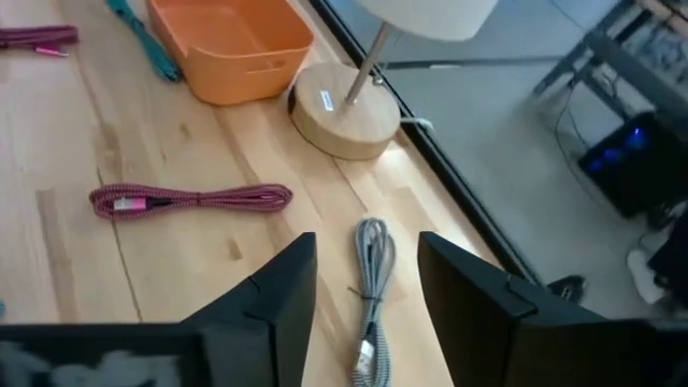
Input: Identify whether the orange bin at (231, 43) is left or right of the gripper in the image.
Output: Left.
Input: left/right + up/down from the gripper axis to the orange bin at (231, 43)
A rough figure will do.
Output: Left by 6 in, up by 3 in.
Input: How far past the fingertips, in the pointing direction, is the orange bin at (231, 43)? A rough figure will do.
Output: 16 in.
